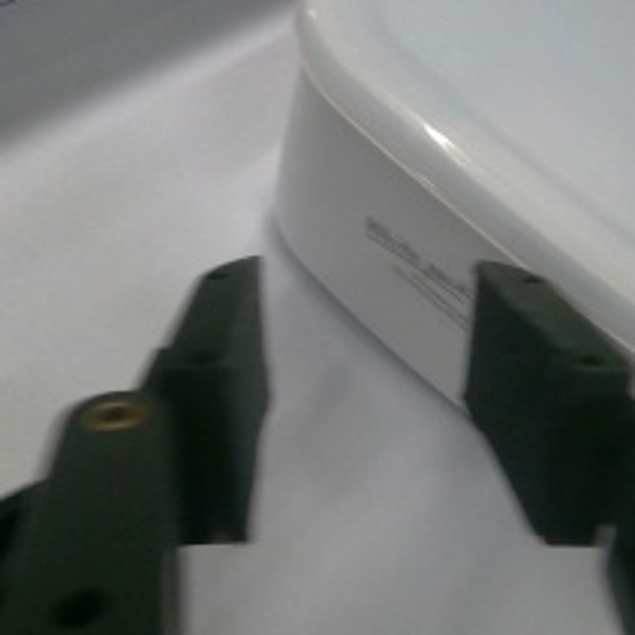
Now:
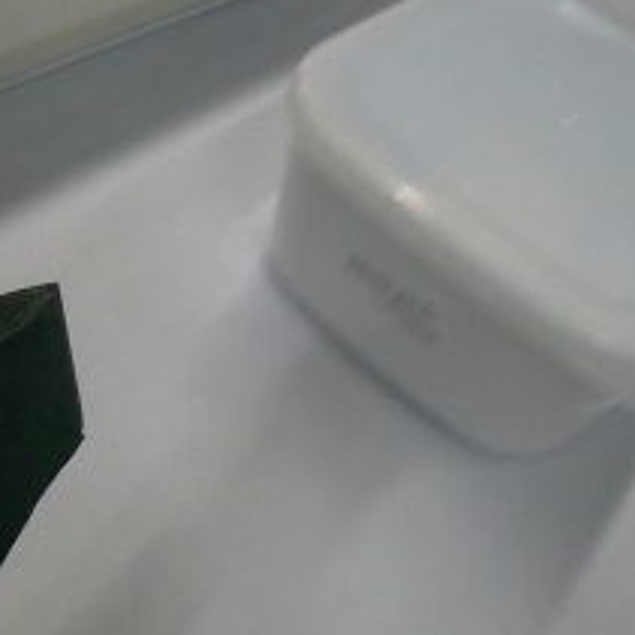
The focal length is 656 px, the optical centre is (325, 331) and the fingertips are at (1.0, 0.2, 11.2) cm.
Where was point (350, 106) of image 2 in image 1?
[369, 26]
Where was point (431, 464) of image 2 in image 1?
[461, 463]
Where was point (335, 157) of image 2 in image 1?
[353, 94]
